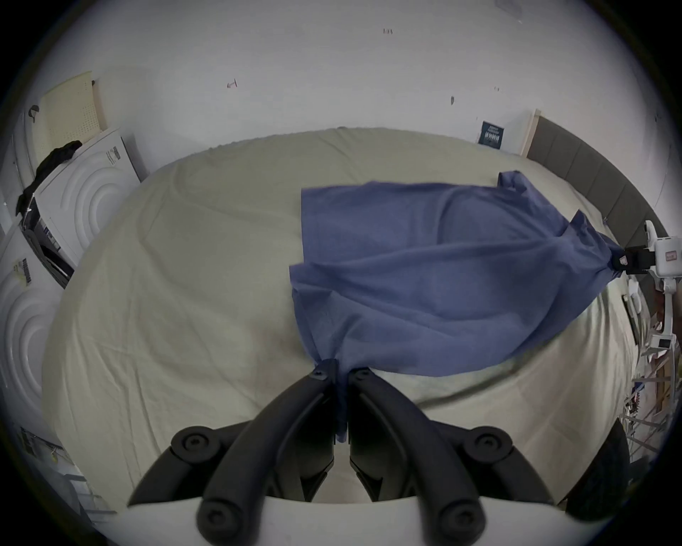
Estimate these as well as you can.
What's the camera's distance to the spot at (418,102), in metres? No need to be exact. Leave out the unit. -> 0.65
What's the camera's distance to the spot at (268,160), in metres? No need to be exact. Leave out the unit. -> 0.43
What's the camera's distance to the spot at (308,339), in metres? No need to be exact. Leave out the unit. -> 0.17
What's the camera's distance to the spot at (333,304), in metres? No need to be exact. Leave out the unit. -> 0.18
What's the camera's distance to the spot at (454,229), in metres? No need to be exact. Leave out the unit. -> 0.25
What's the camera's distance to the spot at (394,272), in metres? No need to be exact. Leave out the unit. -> 0.20
